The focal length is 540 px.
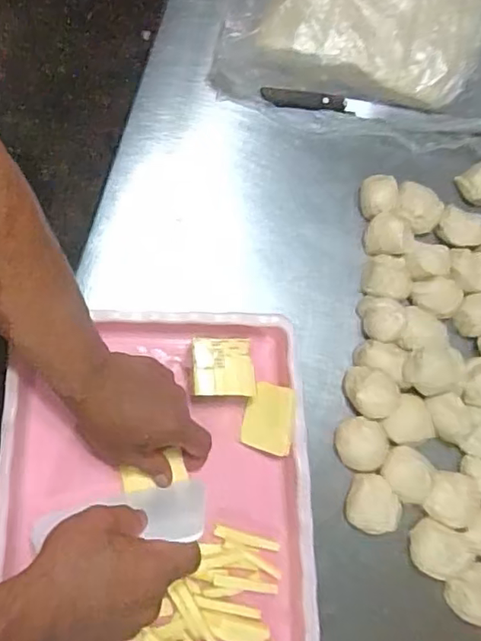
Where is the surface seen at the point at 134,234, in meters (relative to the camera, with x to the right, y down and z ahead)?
(-0.112, -0.093, 0.557)

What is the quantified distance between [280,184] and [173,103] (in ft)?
0.492

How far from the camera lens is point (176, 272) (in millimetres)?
561

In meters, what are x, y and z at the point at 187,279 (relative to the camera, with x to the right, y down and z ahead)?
(-0.056, -0.045, 0.561)

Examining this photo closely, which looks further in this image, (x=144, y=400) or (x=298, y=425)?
(x=298, y=425)

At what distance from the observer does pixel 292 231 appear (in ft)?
1.955

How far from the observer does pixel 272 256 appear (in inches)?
23.00

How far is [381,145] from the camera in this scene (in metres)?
0.627

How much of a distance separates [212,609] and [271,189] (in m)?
0.405

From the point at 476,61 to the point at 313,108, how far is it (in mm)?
179

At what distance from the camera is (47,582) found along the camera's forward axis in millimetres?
364

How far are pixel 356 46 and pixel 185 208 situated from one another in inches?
9.94

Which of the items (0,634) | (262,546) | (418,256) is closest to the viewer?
(0,634)

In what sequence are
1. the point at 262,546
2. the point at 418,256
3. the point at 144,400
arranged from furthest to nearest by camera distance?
the point at 418,256 > the point at 262,546 > the point at 144,400

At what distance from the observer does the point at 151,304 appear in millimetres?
547

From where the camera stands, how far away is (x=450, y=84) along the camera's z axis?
24.07 inches

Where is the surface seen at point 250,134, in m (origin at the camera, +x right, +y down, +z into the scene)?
(0.010, -0.210, 0.596)

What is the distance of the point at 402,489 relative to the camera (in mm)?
561

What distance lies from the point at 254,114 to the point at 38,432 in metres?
0.407

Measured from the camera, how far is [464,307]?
59.1 centimetres

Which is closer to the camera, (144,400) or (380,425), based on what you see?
(144,400)

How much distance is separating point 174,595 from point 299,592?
110 mm
